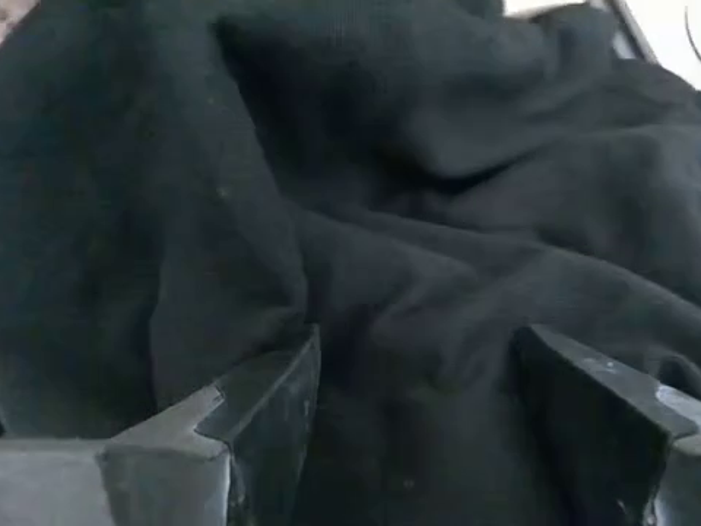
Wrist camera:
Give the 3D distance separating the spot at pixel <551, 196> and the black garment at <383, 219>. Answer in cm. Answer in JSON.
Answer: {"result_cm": 4.8}
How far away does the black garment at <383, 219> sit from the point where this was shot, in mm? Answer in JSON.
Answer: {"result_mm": 121}
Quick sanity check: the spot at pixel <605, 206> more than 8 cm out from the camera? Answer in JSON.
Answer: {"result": true}
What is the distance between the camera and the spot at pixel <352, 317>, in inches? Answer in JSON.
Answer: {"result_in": 4.2}
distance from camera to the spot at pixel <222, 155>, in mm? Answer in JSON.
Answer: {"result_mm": 95}
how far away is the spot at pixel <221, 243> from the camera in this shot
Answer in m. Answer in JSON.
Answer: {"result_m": 0.096}
